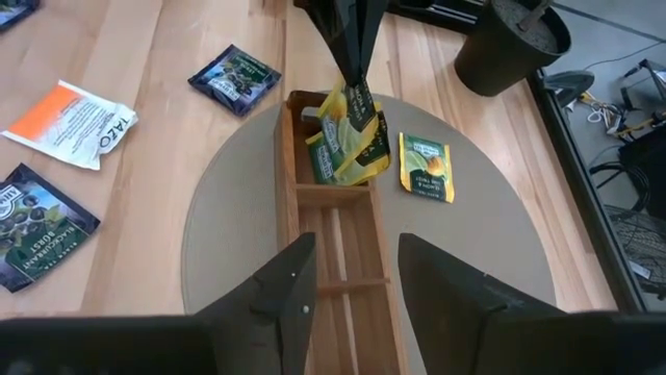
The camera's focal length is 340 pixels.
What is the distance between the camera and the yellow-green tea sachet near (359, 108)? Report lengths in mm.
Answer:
Looks like 250 mm.
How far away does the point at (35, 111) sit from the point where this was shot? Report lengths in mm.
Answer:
274 mm from the camera.
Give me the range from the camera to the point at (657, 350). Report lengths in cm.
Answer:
Looks like 3.6 cm.
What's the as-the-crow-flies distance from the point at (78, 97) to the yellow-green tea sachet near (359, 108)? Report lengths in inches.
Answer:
They're about 9.6 in apart.
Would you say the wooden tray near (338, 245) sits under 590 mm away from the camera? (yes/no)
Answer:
Yes.
